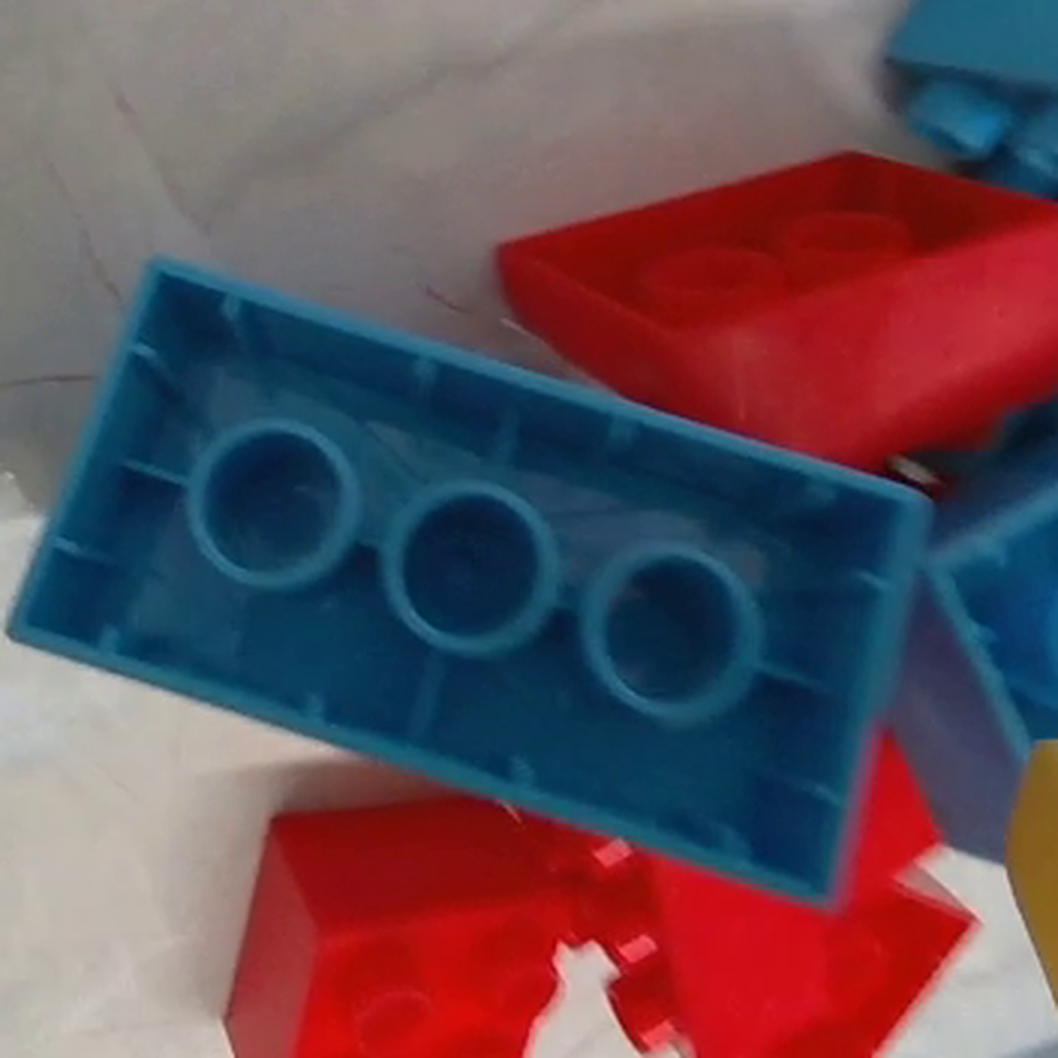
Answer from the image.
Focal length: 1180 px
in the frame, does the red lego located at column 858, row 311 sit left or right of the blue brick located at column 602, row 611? Right
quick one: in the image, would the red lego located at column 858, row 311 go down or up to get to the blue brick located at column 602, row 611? Down
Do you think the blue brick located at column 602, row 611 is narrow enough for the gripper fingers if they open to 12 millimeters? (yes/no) No
